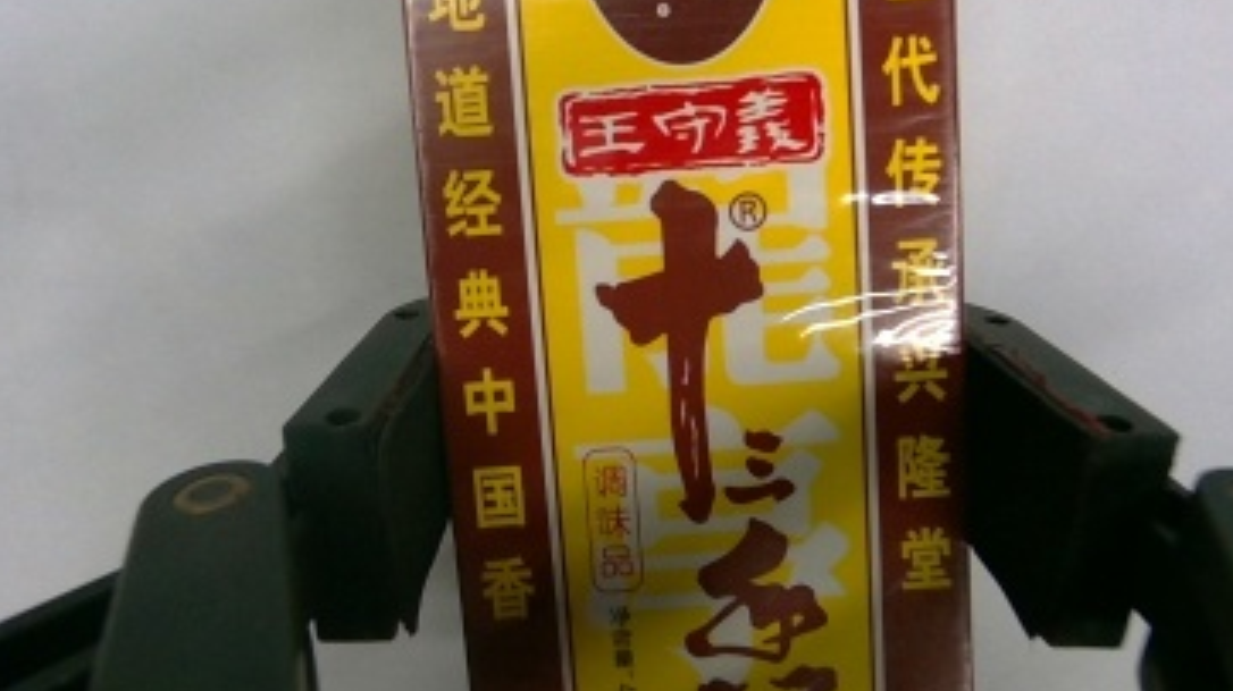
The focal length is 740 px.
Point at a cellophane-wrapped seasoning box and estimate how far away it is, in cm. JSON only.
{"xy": [679, 49], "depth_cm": 7.0}
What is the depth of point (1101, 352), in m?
0.108
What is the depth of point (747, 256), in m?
0.072
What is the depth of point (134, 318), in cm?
10.8
